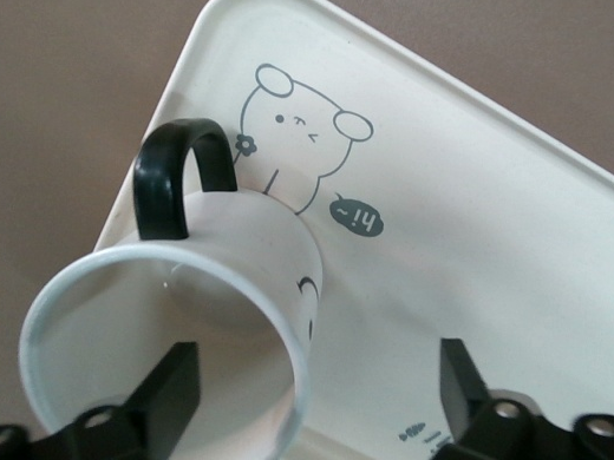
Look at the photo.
the on-screen vertical direction for getting the tray at (459, 224) to the cup at (245, 315) is down
As viewed by the camera, the cup at (245, 315) sits, relative to the gripper fingers, on the left.
Increasing the gripper's distance from the tray at (459, 224) requires a lateral move to the left.
